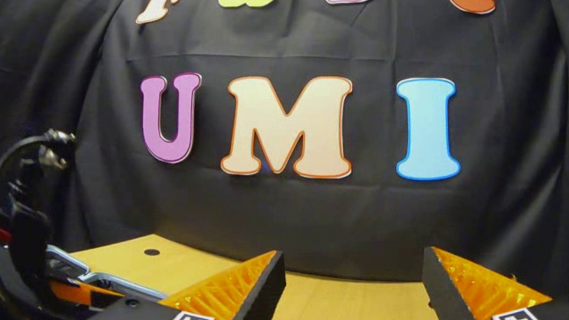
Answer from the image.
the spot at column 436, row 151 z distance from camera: 67.1 cm
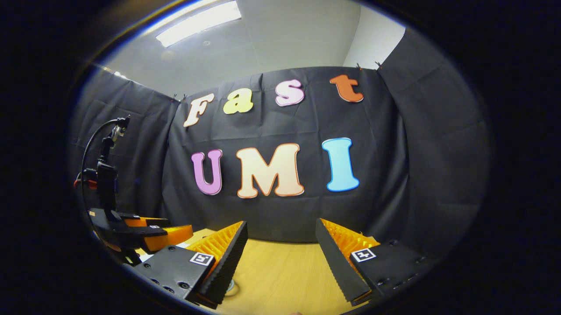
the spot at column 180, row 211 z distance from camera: 81.8 cm
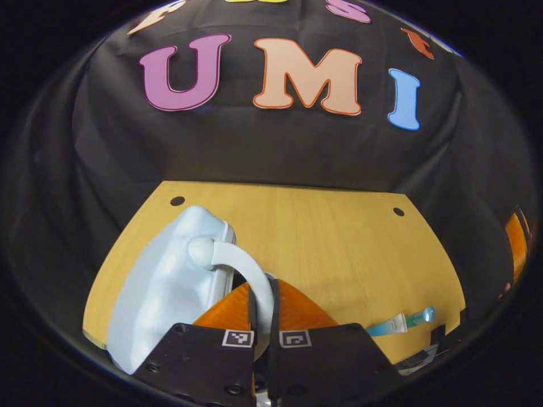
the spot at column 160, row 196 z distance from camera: 58.7 cm
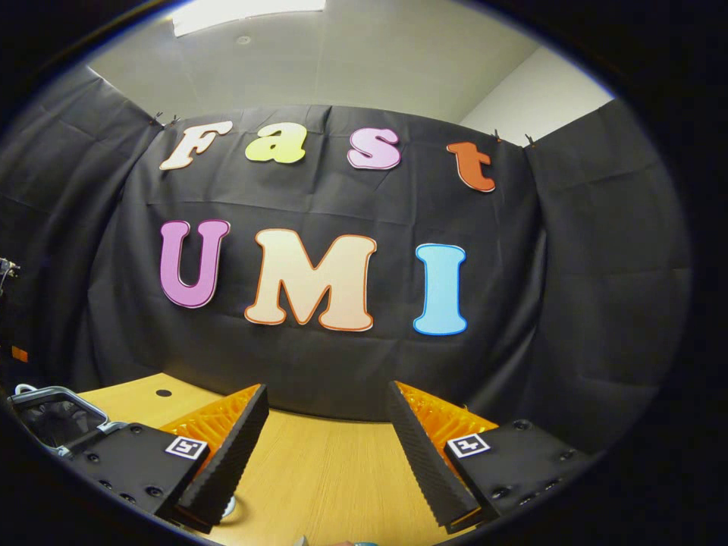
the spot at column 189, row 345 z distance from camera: 60.6 cm
